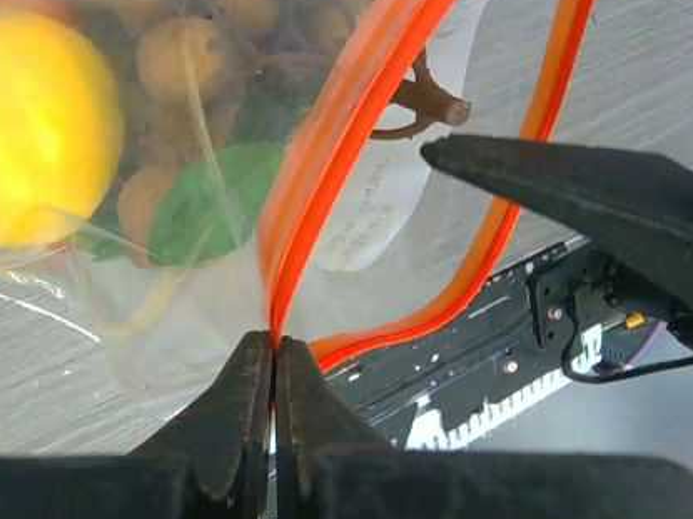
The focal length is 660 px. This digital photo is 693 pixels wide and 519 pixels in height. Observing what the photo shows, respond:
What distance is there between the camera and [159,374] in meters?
0.376

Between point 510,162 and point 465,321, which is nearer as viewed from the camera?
point 510,162

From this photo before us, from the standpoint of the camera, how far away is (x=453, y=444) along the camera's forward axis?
527mm

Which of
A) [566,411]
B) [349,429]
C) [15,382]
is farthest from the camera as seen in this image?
[566,411]

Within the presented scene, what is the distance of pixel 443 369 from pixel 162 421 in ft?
0.703

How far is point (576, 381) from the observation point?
0.582 metres

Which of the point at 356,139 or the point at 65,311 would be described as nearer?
the point at 356,139

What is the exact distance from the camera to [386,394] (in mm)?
478

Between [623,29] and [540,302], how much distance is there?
21.0cm

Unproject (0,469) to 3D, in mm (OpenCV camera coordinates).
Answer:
(-18, 11, 32)

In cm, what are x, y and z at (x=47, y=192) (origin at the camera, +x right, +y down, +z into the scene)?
(-10.2, -2.3, 21.5)

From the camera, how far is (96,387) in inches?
14.35

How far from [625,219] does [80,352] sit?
29.8cm

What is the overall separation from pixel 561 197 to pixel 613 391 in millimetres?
519

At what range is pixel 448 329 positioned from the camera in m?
0.492

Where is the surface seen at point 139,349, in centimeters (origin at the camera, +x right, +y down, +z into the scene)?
(-11.8, 5.2, 36.5)

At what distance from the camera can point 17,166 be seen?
0.684ft

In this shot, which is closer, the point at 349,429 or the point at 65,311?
the point at 349,429

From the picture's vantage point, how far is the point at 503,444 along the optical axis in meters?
0.562

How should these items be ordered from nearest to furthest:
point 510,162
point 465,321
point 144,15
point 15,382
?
point 510,162, point 144,15, point 15,382, point 465,321

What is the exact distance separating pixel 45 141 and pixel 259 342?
0.126 m

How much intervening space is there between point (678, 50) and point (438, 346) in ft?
0.983

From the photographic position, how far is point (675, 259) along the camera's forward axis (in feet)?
0.498
